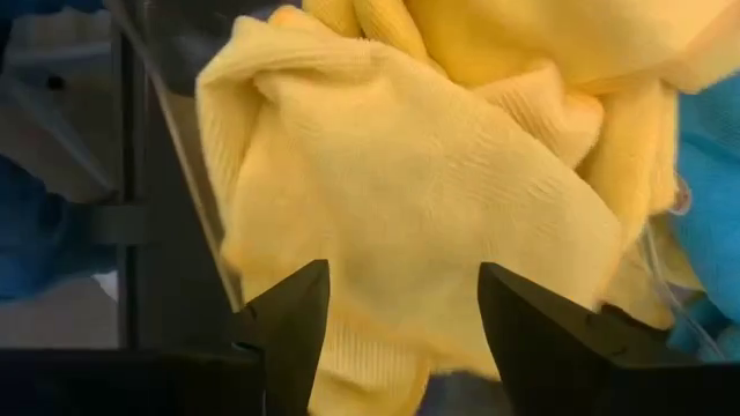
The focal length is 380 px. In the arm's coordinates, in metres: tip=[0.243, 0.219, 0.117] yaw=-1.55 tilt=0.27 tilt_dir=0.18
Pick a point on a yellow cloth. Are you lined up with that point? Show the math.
Yellow cloth: pixel (397, 146)
Where the gripper would land: (406, 264)
Gap right in the picture ~ -0.003 m
Gap up in the picture ~ 0.037 m
Picture right, in the arm's axes = (cos(yaw), sin(yaw)) = (cos(-1.55), sin(-1.55)) = (0.021, -1.000)
Picture up, in the arm's axes = (-sin(yaw), cos(yaw)) = (1.000, 0.021)
Move = gap right * picture right + gap up * picture up = -0.003 * (0.021, -1.000) + 0.037 * (1.000, 0.021) = (0.037, 0.004) m
New position = tip + move = (0.243, 0.219) + (0.037, 0.004) = (0.280, 0.223) m
Length of the move = sqrt(0.037**2 + 0.004**2) = 0.037 m
Lined up (within 0.02 m)? 0.037 >= 0.02, so no
